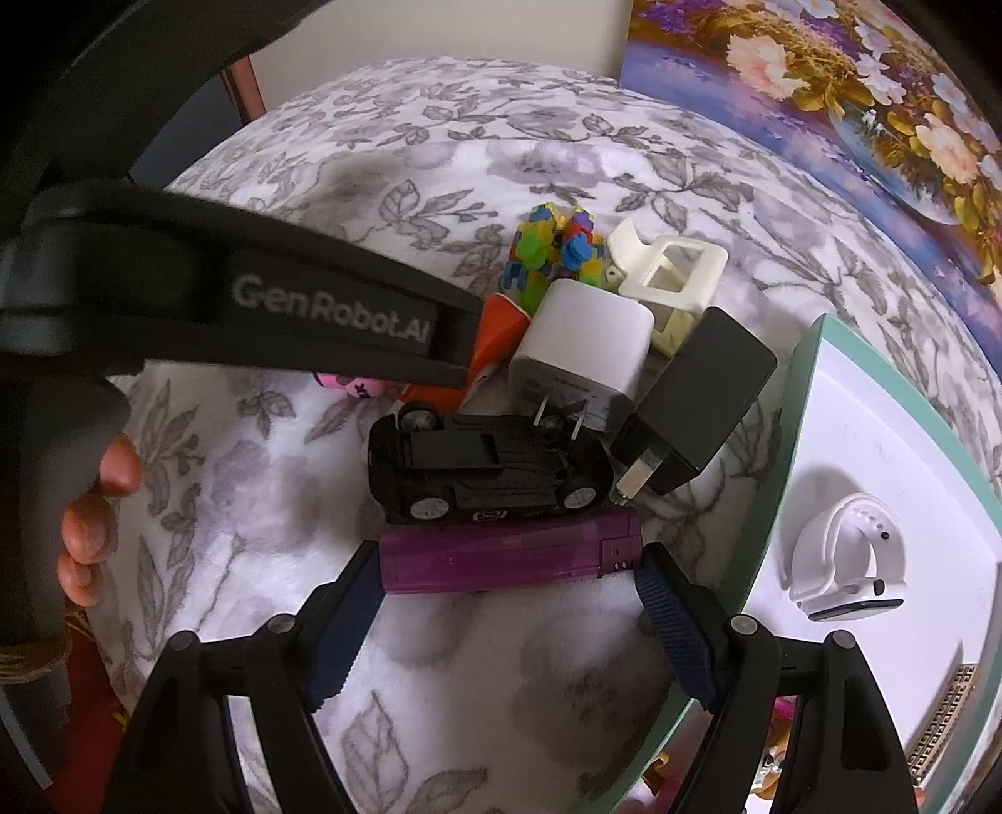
After swapping the black toy car with the black adapter, is the black adapter on the left or right side of the black toy car, as seen by the camera? left
When pixel columns are numbered from the left, which object has the smaller column index, the black adapter or the black toy car? the black toy car
If this photo were turned upside down, which would then appear lower in it: the black adapter or the purple lighter? the black adapter
